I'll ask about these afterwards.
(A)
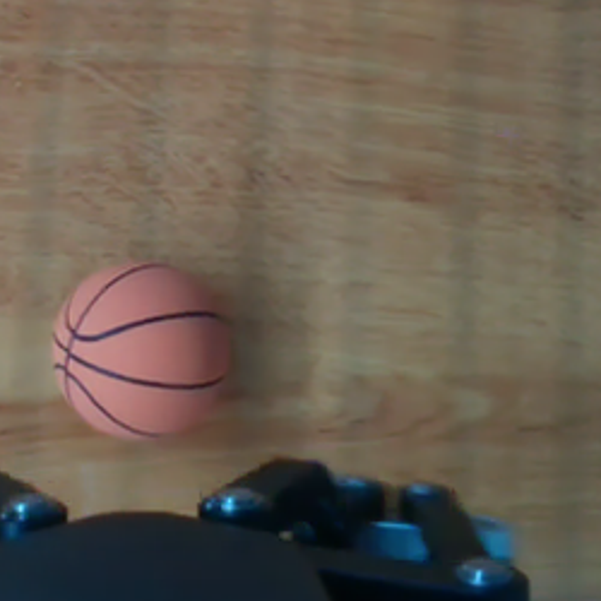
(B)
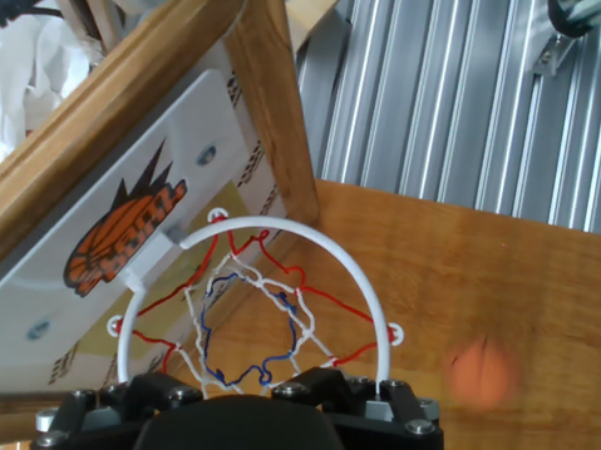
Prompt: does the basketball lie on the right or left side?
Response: right

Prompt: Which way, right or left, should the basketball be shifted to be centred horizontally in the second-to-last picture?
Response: right

